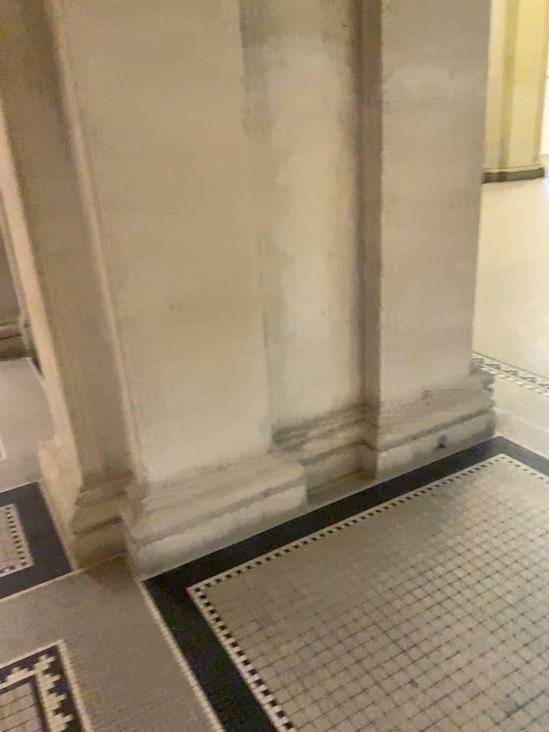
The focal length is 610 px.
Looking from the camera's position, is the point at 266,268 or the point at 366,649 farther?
the point at 266,268

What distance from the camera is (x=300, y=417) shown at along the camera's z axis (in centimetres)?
261

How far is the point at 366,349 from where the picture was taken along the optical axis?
2.65 m

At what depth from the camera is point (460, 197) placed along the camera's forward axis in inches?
101

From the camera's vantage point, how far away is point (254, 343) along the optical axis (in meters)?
2.31

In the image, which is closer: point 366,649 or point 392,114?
point 366,649

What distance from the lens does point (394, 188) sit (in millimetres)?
2398

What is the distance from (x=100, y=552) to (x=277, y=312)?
113 cm

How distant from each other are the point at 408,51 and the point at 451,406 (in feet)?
5.00

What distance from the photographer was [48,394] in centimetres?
219

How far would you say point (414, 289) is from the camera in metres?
2.61

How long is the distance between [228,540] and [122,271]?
1.11 metres

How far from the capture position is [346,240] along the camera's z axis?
2.46 m

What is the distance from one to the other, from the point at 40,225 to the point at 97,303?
0.31m

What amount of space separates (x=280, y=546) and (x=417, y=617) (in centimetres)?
58

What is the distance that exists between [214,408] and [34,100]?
117cm

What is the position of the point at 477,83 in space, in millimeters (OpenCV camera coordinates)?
(818, -1102, 2434)

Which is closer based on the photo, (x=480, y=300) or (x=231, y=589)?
(x=231, y=589)

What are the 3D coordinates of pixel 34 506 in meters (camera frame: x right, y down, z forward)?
(-0.96, 0.60, 2.45)

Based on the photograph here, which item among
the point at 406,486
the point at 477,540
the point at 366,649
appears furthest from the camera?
the point at 406,486

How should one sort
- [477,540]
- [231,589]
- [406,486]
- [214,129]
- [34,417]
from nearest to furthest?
[214,129] → [231,589] → [477,540] → [406,486] → [34,417]

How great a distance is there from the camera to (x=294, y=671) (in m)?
1.76

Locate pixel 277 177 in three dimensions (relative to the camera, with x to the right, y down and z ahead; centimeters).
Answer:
(2, -66, 222)
